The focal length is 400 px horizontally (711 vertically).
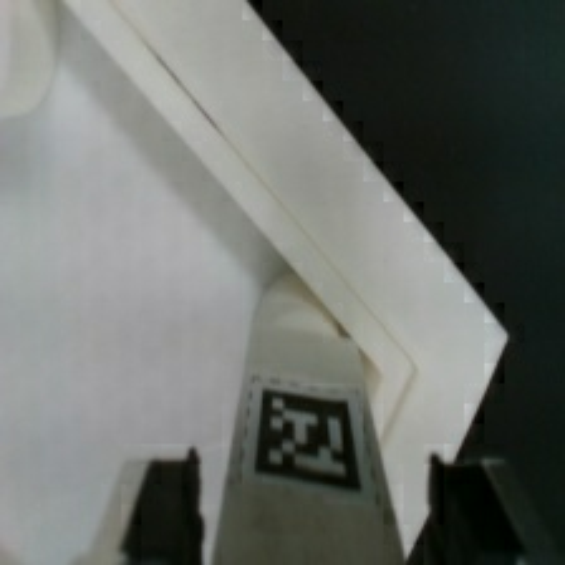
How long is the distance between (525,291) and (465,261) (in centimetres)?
2.4

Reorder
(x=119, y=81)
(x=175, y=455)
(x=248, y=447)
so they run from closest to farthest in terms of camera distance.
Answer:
1. (x=248, y=447)
2. (x=119, y=81)
3. (x=175, y=455)

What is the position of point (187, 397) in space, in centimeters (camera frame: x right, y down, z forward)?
(-3.7, 2.5, 15.0)

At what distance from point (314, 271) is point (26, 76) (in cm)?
9.1

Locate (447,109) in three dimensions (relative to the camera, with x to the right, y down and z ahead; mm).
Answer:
(56, -33, 138)

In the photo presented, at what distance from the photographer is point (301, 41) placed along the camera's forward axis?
134 mm

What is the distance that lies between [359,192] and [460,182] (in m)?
0.050

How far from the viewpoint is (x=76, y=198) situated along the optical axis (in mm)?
139

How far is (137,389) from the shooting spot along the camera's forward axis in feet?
0.491

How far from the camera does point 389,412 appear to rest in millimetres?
124

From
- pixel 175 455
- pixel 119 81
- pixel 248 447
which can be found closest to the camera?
pixel 248 447

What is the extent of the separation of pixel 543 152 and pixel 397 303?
6.9 centimetres

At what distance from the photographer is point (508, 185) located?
0.468 ft

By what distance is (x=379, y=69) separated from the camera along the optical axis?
0.136 metres

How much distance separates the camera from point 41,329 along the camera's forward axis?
0.146 m

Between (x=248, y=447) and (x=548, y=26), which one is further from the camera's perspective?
(x=548, y=26)

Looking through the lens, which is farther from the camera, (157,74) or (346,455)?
(157,74)

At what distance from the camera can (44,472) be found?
154mm

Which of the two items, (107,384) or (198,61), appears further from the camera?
(107,384)

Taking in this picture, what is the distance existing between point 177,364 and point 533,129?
0.446ft

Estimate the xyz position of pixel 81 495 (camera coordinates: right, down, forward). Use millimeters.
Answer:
(-80, 48, 156)

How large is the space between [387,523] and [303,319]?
5.4 centimetres

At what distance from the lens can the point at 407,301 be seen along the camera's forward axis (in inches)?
4.68
